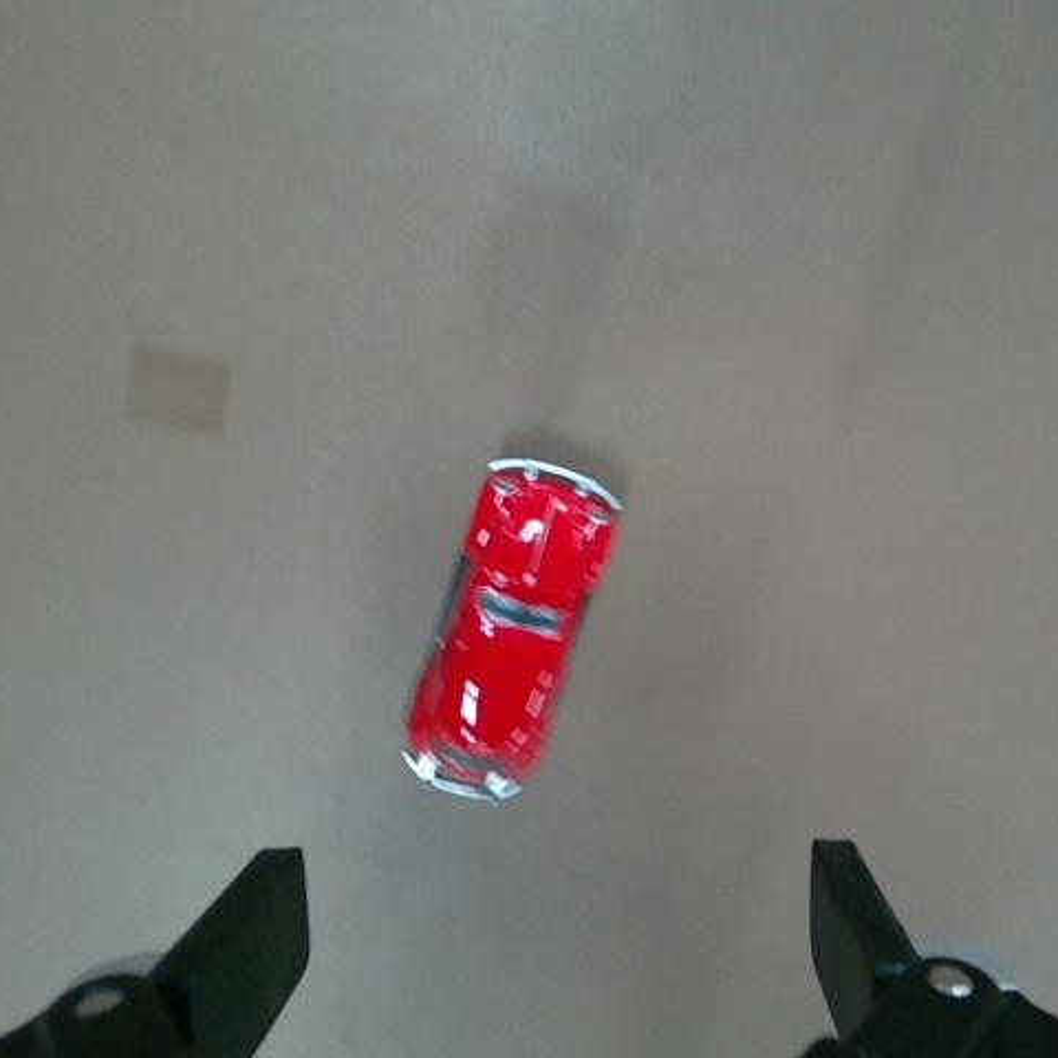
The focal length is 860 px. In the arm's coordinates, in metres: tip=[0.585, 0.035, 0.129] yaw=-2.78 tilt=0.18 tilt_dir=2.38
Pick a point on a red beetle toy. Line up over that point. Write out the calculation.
Red beetle toy: at (538, 538)
Spot straight below the gripper: (556, 652)
Offset right in the image ≈ -0.004 m
Offset up in the image ≈ 0.036 m
Image right, in the arm's axes = (cos(yaw), sin(yaw)) = (cos(-2.78), sin(-2.78)) = (-0.935, -0.354)
Image up, in the arm's axes = (-sin(yaw), cos(yaw)) = (0.354, -0.935)
Move = offset right × image right + offset up × image up = -0.004 × (-0.935, -0.354) + 0.036 × (0.354, -0.935) = (0.016, -0.032) m
Target = tip + move = (0.585, 0.035) + (0.016, -0.032) = (0.601, 0.003) m
Distance to move = √(0.016² + (-0.032)²) = 0.036 m
Lined up to begin with (within 0.02 m)? 0.036 ≥ 0.02, so no
